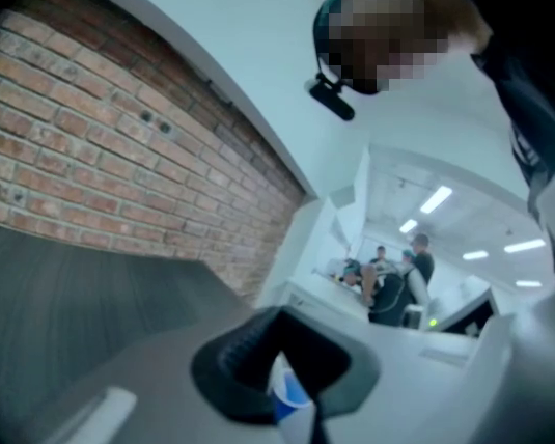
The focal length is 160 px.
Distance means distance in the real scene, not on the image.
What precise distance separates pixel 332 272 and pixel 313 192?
1363mm

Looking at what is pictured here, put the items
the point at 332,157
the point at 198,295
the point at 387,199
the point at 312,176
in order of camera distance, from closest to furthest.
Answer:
the point at 198,295
the point at 312,176
the point at 332,157
the point at 387,199

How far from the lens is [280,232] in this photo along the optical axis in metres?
1.165

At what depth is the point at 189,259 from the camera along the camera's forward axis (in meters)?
0.613

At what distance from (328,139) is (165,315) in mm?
1248

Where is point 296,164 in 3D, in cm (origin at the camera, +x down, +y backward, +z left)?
(-31.5, -82.4, -10.1)

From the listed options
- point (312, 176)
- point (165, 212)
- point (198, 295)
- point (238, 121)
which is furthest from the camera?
point (312, 176)

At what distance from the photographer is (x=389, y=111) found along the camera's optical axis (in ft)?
3.846

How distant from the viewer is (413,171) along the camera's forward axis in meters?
2.267

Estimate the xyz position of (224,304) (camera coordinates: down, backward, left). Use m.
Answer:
(0.257, -0.439, 0.166)

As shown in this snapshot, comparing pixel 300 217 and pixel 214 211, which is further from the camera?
pixel 300 217

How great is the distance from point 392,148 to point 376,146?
152 mm

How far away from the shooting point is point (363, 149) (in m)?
1.133

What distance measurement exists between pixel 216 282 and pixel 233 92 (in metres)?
0.687

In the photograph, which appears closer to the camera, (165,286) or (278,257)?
(165,286)

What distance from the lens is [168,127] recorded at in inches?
15.70

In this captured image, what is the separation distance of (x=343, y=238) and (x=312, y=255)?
1.843 m

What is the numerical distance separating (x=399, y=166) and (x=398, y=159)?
1.656m

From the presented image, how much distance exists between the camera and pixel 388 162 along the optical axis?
244.2cm

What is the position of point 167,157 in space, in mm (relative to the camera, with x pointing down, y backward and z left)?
(-215, -433, 359)

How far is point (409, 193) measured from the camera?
2910 millimetres

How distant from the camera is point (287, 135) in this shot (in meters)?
0.671

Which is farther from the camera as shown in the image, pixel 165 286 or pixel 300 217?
pixel 300 217
